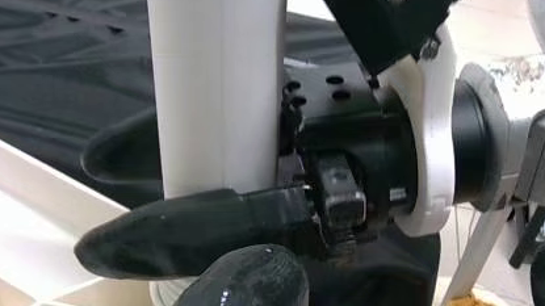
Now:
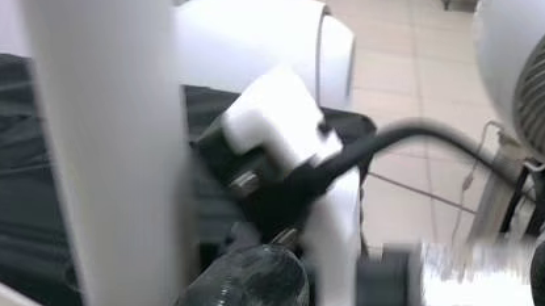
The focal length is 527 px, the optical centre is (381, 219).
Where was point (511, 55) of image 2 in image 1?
out of view
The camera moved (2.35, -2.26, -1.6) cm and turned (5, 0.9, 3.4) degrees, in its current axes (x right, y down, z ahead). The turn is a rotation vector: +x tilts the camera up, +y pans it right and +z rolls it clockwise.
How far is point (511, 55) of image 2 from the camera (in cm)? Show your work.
Match in image 1: out of view, so can't triangulate
Depth by eye ~ 52.7 cm
